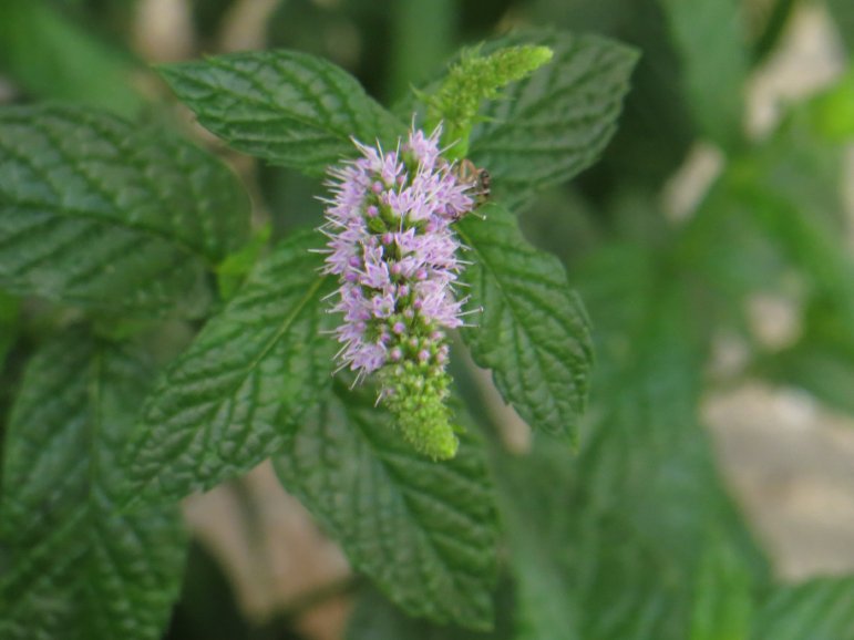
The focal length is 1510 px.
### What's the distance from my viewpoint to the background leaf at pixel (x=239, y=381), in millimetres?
228 mm

